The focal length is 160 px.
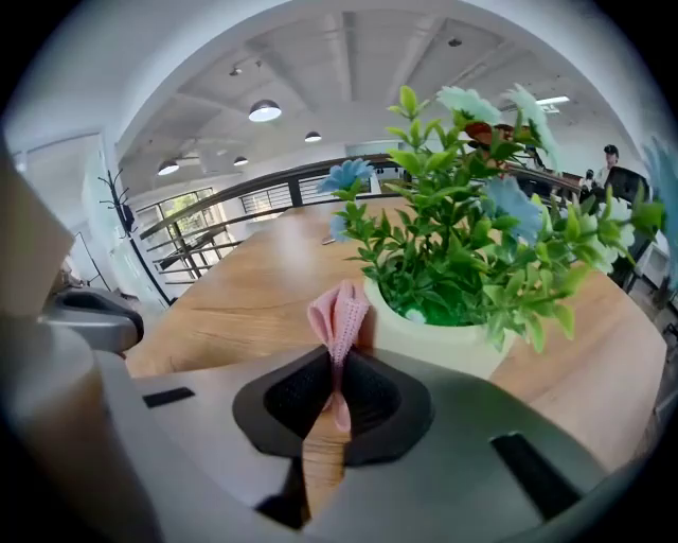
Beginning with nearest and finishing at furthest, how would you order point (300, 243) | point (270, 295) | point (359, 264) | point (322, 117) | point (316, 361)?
point (316, 361) < point (270, 295) < point (359, 264) < point (300, 243) < point (322, 117)

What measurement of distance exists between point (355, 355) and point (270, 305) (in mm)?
157

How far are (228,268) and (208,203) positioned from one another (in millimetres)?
1060

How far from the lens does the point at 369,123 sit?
13.874 feet

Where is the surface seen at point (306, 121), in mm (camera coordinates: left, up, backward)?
(1024, 4520, -3928)

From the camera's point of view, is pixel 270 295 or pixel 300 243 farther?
pixel 300 243

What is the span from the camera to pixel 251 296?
226 mm

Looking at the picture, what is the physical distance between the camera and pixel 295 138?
4367 mm

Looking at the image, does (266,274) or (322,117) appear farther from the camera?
(322,117)

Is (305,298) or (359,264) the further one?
(359,264)

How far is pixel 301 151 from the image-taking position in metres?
4.80

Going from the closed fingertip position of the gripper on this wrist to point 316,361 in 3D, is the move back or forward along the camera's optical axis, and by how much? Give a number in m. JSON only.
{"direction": "back", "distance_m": 0.023}

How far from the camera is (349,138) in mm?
4682

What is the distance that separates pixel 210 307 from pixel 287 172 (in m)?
0.87

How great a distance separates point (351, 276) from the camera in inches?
9.50

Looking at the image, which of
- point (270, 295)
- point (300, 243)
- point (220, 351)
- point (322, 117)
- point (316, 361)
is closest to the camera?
point (316, 361)

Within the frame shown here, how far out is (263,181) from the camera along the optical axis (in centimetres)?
84.9

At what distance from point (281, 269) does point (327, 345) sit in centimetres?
21.6

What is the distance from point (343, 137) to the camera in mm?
4622

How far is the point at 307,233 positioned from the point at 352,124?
596.3 centimetres

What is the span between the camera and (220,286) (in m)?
0.26

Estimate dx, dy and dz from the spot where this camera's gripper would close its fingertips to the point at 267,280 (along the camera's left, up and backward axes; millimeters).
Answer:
(115, 30, -151)

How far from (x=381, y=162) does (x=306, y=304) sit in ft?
2.75

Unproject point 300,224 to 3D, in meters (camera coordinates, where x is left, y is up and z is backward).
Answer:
(0.133, 0.144, -0.524)

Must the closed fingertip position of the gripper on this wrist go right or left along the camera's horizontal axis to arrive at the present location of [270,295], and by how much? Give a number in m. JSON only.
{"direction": "left", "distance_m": 0.094}

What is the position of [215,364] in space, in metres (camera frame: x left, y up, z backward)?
(0.133, -0.105, -0.131)

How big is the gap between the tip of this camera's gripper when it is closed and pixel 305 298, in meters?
0.11
